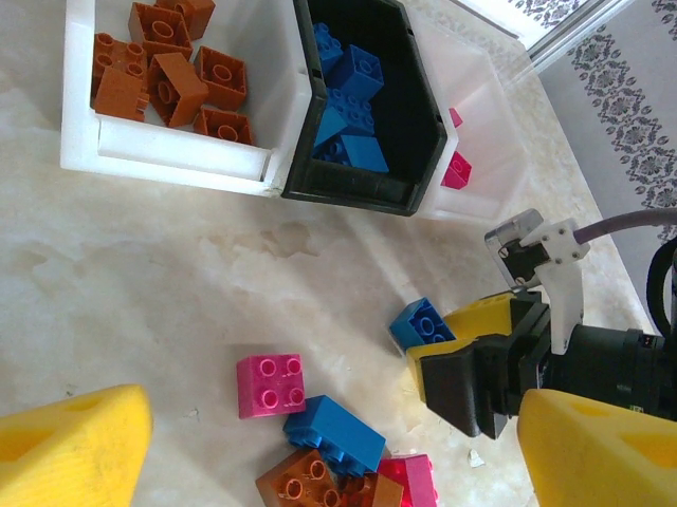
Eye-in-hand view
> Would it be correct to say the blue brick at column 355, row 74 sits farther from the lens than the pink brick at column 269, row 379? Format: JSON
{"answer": "yes"}
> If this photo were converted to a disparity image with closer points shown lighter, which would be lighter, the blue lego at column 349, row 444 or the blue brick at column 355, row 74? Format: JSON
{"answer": "the blue lego"}
